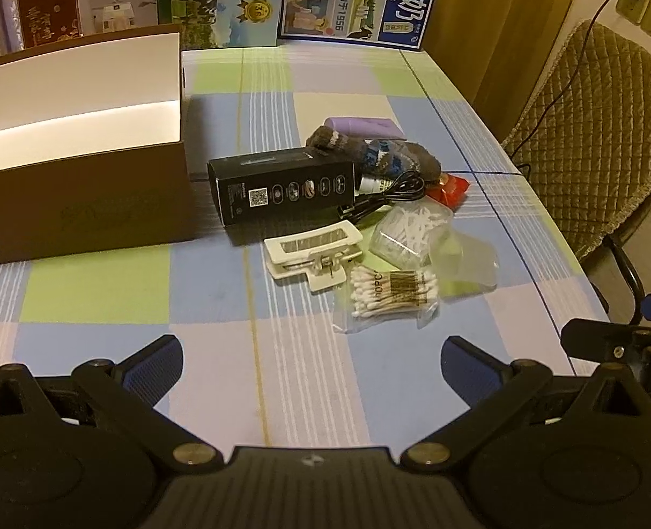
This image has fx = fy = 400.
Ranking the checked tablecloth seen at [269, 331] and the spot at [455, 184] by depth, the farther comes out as the spot at [455, 184].
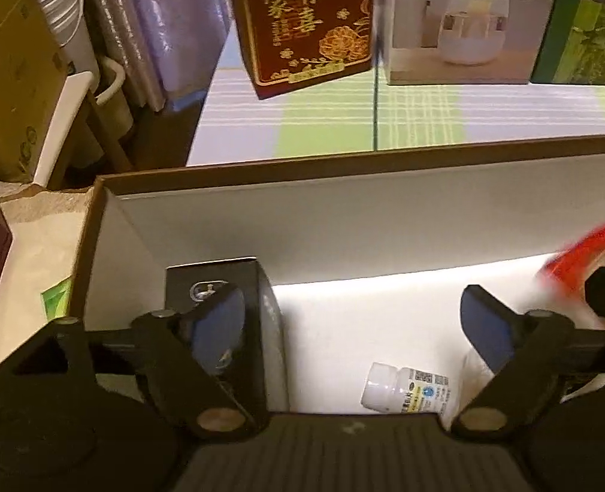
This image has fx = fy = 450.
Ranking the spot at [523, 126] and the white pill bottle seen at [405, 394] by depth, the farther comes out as the spot at [523, 126].
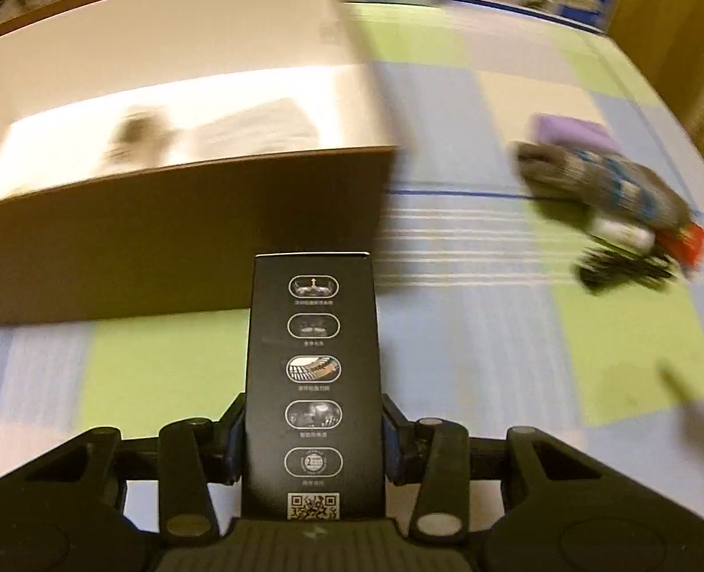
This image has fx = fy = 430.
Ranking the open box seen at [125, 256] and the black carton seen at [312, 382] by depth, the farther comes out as the open box.
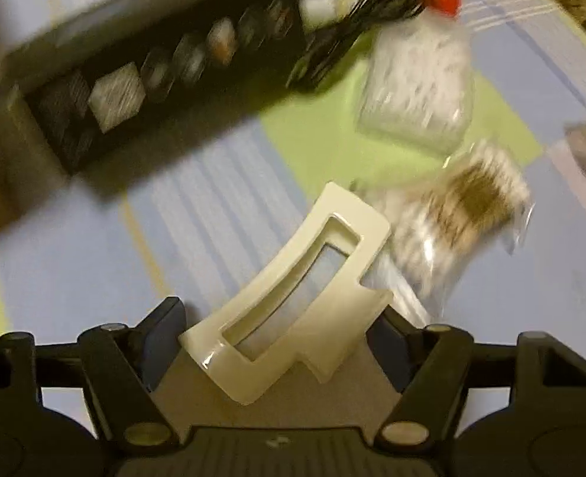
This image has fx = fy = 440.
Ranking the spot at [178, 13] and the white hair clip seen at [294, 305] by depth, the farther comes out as the white hair clip seen at [294, 305].
